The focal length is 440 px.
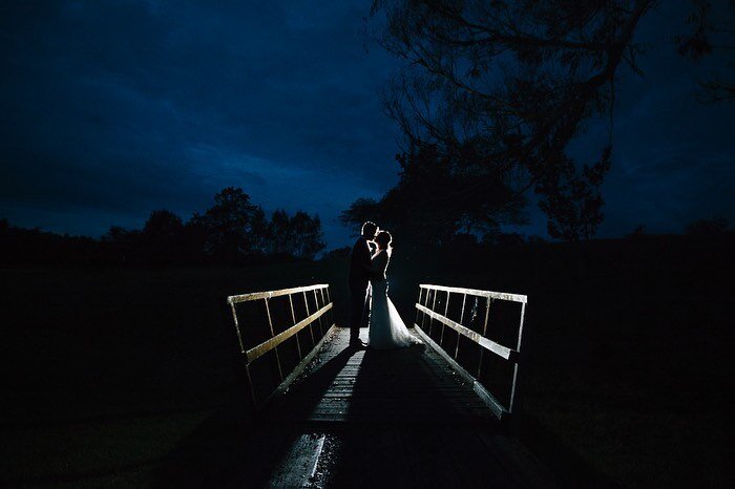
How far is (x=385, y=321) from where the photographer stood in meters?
7.98

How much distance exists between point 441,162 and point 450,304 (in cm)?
1255

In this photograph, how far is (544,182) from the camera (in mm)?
8711

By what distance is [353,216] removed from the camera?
43.1 m

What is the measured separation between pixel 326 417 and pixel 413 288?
20720 mm

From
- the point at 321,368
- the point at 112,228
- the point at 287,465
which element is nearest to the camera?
the point at 287,465

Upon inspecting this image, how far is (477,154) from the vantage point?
8.56m

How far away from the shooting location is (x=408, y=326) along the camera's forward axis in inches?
596

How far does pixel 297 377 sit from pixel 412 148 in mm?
5601

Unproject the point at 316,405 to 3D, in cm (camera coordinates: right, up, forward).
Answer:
(-51, -162, 440)

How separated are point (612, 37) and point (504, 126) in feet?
7.23

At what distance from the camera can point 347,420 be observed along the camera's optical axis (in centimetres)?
395

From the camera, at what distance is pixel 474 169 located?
871 centimetres

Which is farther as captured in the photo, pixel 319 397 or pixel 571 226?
pixel 571 226

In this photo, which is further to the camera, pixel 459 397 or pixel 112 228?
pixel 112 228

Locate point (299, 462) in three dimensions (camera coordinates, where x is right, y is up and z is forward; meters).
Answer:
(-0.48, -1.56, 3.12)

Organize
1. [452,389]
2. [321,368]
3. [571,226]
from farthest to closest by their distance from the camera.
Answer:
[571,226], [321,368], [452,389]

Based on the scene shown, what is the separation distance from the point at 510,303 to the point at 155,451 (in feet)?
52.3

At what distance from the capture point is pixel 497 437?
365 centimetres

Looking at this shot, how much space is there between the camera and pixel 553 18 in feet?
24.9

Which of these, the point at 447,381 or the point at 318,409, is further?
the point at 447,381

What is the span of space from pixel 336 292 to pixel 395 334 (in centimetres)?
1760

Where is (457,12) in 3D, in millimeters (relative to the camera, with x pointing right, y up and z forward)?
(1567, 4060, 7629)
